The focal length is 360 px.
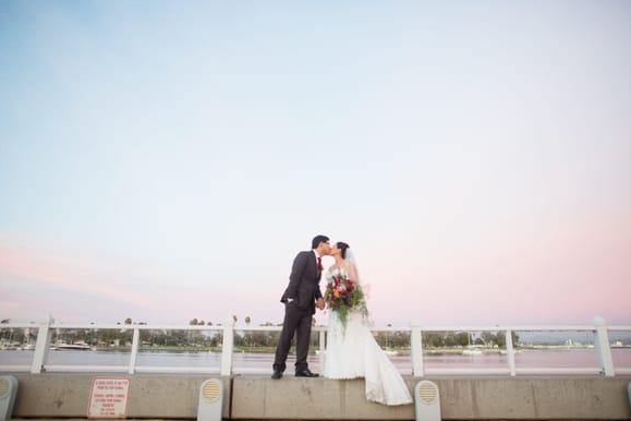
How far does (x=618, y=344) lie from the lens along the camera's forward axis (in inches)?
226

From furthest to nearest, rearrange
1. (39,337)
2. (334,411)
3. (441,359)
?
(441,359) > (39,337) > (334,411)

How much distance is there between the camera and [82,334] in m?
6.46

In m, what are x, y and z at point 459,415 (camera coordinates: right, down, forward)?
(2.12, 3.02, 5.23)

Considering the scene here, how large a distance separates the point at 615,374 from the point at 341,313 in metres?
4.52

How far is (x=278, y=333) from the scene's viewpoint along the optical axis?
5946mm

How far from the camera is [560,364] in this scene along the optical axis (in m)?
7.28

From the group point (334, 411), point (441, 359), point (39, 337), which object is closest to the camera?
point (334, 411)

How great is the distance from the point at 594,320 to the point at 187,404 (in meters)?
6.54

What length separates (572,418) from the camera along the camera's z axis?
5.19 metres

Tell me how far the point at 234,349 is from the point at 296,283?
1.64 m

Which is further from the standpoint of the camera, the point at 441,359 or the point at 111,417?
the point at 441,359

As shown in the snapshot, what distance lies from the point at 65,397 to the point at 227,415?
2.57m

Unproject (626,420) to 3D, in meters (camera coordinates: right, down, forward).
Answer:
(4.53, 3.08, 5.16)

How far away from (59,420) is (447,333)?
6.07 m

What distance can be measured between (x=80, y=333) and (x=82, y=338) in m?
0.21

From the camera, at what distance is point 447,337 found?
5837 millimetres

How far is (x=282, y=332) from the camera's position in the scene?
557 centimetres

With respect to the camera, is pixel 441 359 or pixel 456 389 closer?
pixel 456 389

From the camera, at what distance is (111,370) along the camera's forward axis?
19.9 feet

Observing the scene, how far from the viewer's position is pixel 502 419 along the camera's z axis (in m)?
5.20

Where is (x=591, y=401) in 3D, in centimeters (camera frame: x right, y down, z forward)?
(408, 285, 524)
